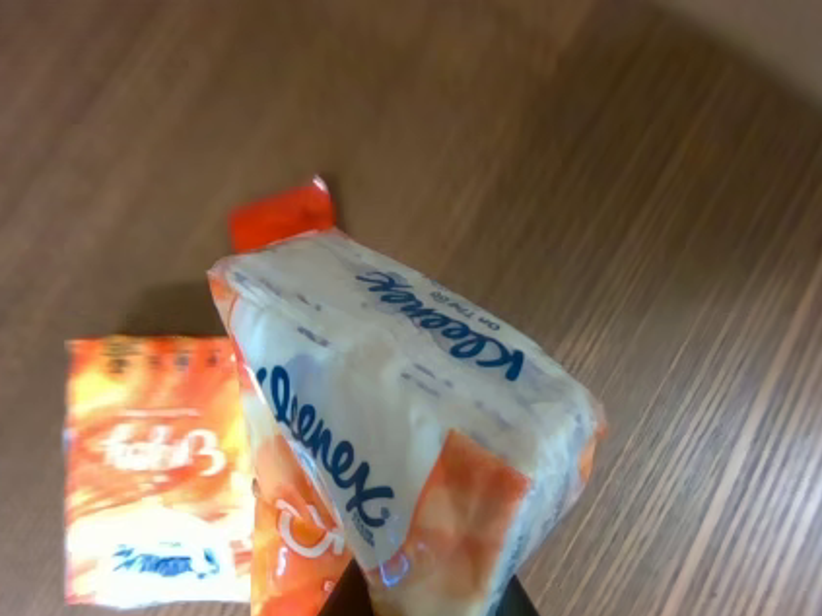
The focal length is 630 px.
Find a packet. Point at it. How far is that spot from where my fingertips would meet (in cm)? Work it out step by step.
Where the fingertips would meet: pixel (429, 580), depth ≈ 9.5 cm
Packet: pixel (158, 469), depth ≈ 19.1 cm
Ahead = object depth - fingertip depth = 19.1 - 9.5 = 9.6 cm
Right of the fingertips ≈ -8.3 cm
Down from the fingertips ≈ 0.2 cm
Straight-line distance = √(ahead² + right² + down²) = √(9.6² + (-8.3)² + 0.2²) = 12.7 cm
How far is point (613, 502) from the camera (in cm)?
21.6
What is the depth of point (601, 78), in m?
0.231
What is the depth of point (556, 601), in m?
0.210
